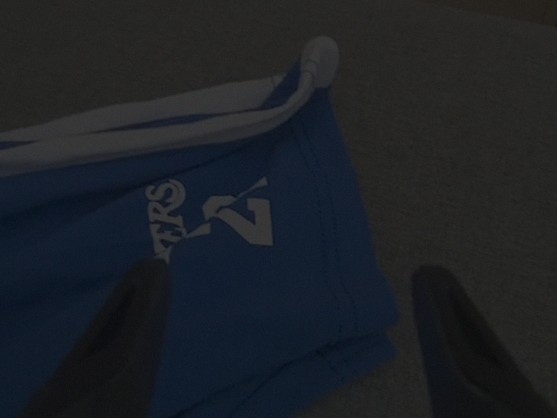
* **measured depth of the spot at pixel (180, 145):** 24.3 centimeters
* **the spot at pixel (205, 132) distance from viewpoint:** 24.3 centimeters
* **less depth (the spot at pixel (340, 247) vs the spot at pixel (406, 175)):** the spot at pixel (340, 247)
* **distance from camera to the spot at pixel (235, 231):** 21.8 centimeters
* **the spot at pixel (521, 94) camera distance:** 28.1 centimeters
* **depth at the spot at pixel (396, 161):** 25.9 centimeters
